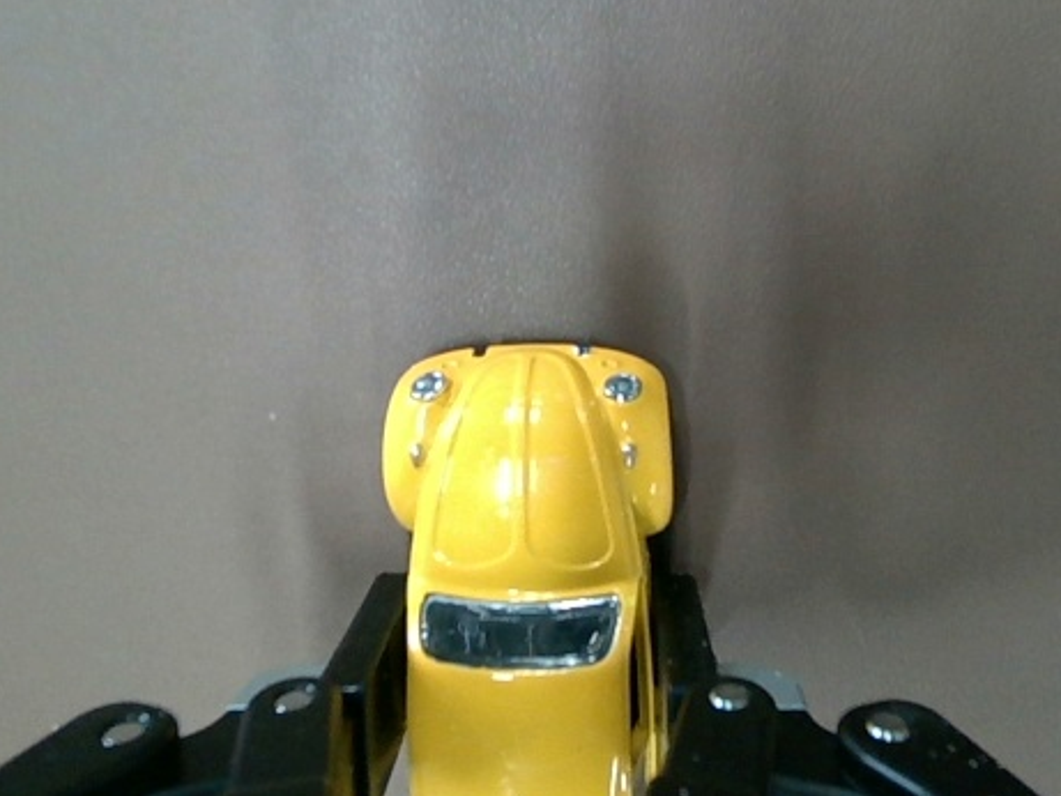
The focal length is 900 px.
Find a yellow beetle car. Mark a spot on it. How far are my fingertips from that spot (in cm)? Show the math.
Where the fingertips would meet: at (533, 623), depth: about 16.4 cm
Yellow beetle car: at (528, 470), depth: about 13.2 cm
Ahead = object depth - fingertip depth = 13.2 - 16.4 = -3.2 cm
Right of the fingertips: about 0.1 cm
Down from the fingertips: about -3.5 cm
Total distance = sqrt(ahead^2 + right^2 + down^2) = sqrt((-3.2)^2 + 0.1^2 + (-3.5)^2) = 4.7 cm
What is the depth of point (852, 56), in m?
0.143
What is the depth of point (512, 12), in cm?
14.5
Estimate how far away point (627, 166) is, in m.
0.147
